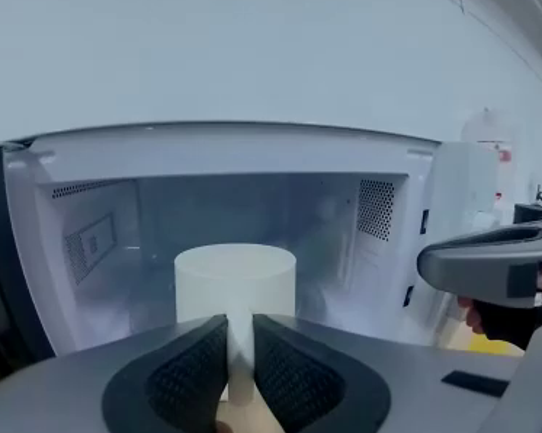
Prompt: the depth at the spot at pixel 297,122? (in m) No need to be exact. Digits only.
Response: 0.13

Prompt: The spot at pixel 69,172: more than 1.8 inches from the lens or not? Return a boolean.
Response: True

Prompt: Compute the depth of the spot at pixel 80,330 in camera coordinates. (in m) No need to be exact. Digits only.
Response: 0.12

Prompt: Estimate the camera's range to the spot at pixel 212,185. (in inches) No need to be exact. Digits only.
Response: 14

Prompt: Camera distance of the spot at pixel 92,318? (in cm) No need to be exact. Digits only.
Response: 16

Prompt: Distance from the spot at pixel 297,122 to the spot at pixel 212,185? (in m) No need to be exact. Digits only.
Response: 0.26

